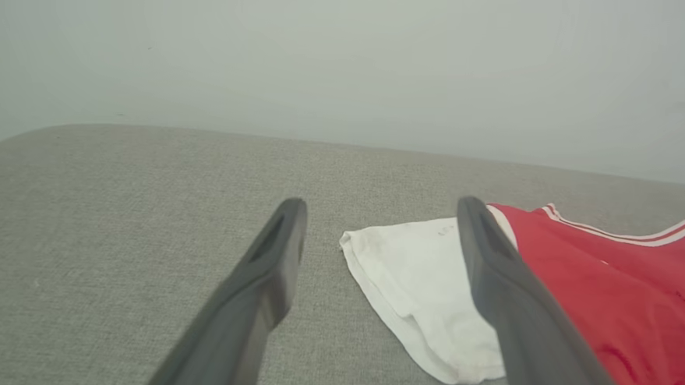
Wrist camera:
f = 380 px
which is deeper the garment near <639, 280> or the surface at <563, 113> The surface at <563, 113>.
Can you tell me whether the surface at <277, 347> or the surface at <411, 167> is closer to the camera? The surface at <277, 347>.
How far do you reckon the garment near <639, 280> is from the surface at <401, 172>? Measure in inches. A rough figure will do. About 9 inches.
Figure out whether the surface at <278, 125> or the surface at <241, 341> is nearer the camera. The surface at <241, 341>.
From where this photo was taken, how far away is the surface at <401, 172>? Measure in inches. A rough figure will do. About 16 inches.
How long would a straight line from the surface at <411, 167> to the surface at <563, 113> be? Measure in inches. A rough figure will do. About 13 inches.
